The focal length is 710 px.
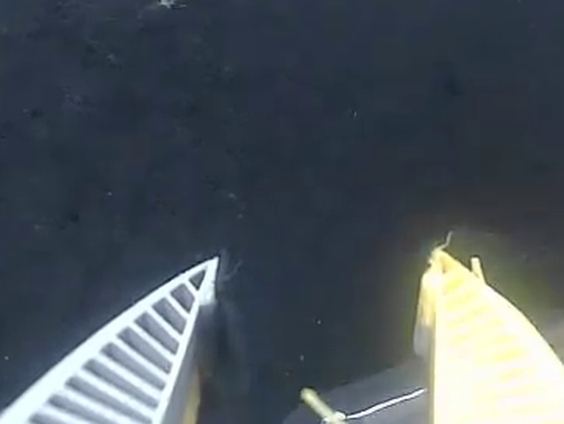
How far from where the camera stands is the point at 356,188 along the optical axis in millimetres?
248

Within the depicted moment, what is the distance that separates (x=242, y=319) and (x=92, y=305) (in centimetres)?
4.3

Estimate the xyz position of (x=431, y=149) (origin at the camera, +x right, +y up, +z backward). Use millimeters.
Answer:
(56, 24, -265)

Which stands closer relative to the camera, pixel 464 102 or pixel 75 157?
pixel 75 157

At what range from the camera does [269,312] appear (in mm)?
217

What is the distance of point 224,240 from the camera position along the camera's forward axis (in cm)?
22.6

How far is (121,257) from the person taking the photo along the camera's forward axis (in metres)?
0.215

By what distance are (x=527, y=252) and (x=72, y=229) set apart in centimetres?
15.4

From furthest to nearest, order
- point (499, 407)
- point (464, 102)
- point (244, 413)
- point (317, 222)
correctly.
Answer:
point (464, 102), point (317, 222), point (244, 413), point (499, 407)

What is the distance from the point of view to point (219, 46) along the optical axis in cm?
26.6

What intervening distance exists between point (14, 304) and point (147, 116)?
77 millimetres

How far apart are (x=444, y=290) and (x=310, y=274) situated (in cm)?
10.3

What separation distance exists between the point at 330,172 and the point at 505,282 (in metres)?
0.071

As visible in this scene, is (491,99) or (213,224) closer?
(213,224)

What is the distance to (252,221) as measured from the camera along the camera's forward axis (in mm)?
231

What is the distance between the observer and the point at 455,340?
0.112 metres

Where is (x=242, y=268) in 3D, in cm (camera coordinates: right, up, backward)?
(-1.2, -1.7, -22.2)

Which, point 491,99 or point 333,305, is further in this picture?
point 491,99

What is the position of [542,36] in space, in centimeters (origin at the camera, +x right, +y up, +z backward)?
(11.8, 7.9, -31.4)

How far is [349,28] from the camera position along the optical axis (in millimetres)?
287

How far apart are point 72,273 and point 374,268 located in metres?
0.094

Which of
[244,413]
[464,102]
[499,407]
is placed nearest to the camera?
[499,407]

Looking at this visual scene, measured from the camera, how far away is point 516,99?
0.290 metres
